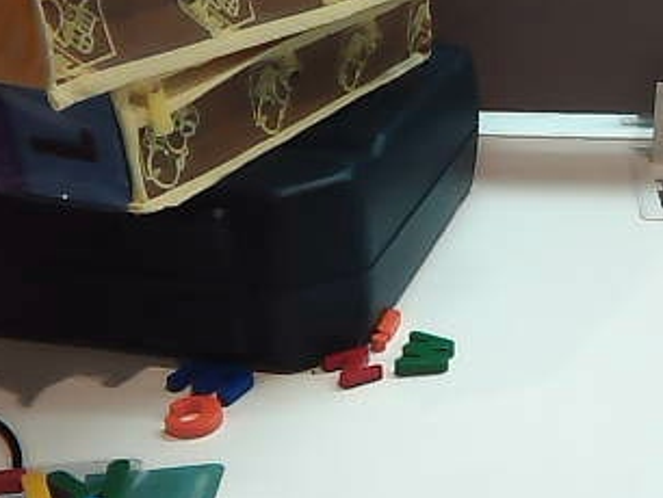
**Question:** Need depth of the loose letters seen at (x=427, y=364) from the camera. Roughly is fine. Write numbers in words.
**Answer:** Forty-four centimetres.

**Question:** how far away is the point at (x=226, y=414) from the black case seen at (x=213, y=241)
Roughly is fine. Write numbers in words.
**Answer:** Seven centimetres.

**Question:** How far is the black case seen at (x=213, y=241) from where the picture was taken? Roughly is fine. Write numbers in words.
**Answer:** Forty-two centimetres.

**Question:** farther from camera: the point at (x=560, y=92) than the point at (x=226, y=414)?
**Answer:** Yep.

